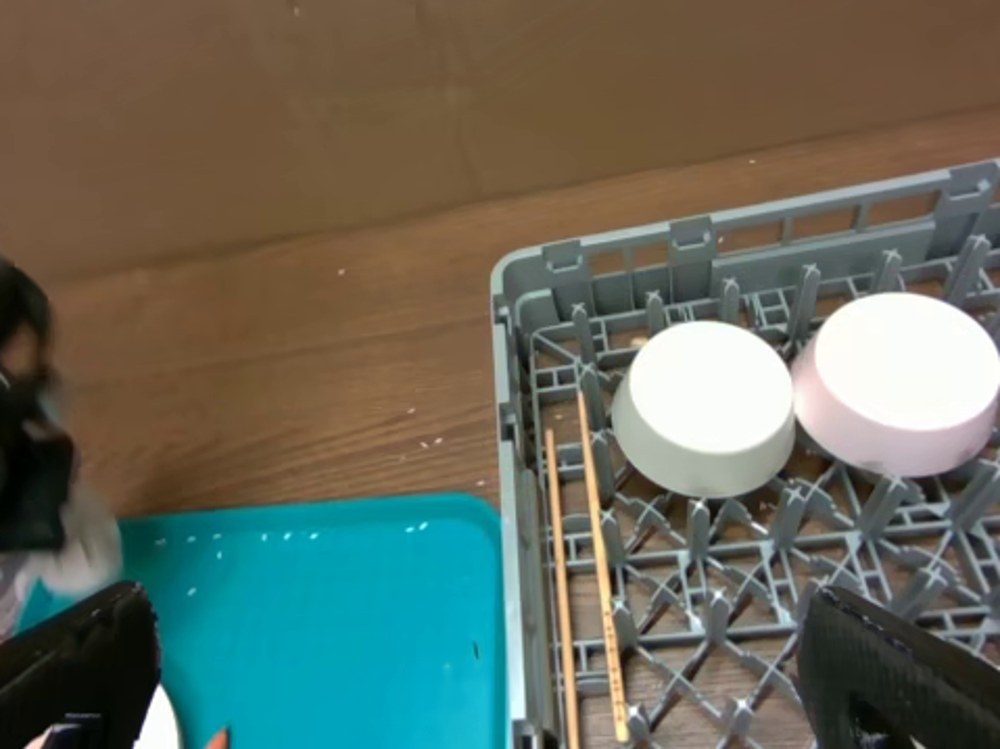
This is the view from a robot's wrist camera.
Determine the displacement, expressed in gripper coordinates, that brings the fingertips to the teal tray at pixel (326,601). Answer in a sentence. The hand-frame displacement from the fingertips to the teal tray at pixel (326,601) is 4.5 inches left, 11.6 inches down and 12.4 inches forward.
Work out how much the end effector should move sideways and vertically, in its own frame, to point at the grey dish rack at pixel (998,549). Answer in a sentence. Move the gripper 12.2 inches right and 7.5 inches down.
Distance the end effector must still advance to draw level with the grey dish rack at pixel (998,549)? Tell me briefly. About 9.8 inches along the axis.
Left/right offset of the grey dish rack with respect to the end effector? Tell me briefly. Approximately 12.2 inches right.
